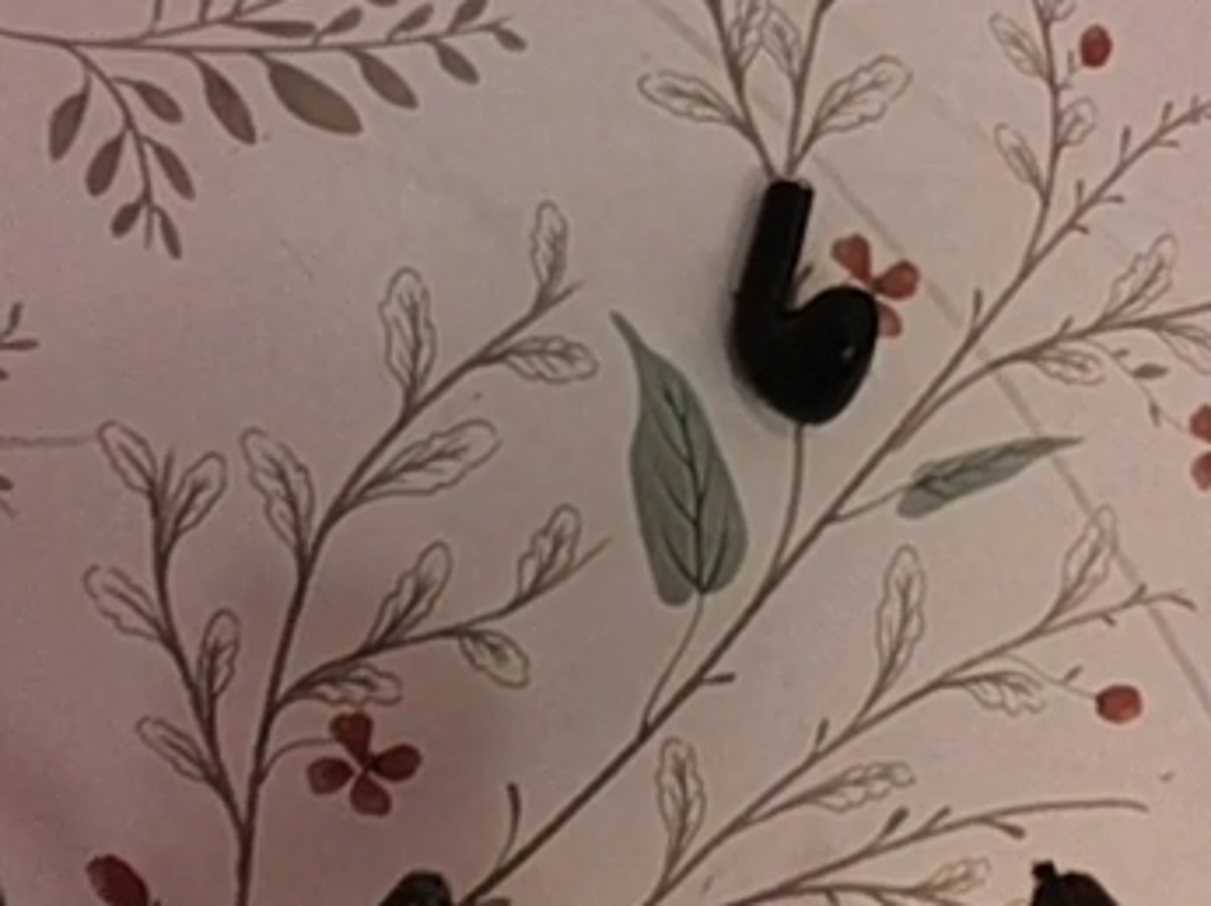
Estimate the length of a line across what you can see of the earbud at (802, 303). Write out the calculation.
Actual span ≈ 1.8 cm
Edge pixels: (738, 287), (878, 322)
Span in pixels = √((878 − 738)² + (322 − 287)²) = 144 px
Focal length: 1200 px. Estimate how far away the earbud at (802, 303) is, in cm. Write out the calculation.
Distance = focal length × actual span ÷ span in pixels = 1200 × 1.8 ÷ 144 = 15.0 cm
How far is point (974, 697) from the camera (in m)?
0.151
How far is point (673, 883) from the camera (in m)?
0.134
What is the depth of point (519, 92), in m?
0.146
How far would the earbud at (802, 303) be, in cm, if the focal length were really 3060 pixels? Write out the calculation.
Distance = focal length × actual span ÷ span in pixels = 3060 × 1.8 ÷ 144 = 38.2 cm
